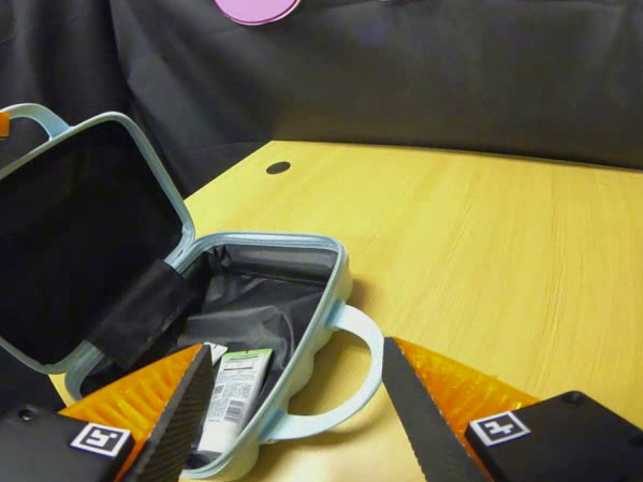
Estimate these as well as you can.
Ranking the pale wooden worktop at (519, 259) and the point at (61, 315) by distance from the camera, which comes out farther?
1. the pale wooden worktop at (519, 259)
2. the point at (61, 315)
1. the pale wooden worktop at (519, 259)
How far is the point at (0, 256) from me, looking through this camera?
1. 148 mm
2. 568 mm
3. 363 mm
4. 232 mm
4. 232 mm
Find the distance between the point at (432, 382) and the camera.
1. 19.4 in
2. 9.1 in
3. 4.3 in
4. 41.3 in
3. 4.3 in
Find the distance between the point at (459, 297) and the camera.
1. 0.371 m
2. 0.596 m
1. 0.371 m
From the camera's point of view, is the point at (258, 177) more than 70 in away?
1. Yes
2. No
2. No
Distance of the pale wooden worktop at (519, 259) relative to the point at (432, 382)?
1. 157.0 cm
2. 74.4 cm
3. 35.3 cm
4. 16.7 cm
3. 35.3 cm
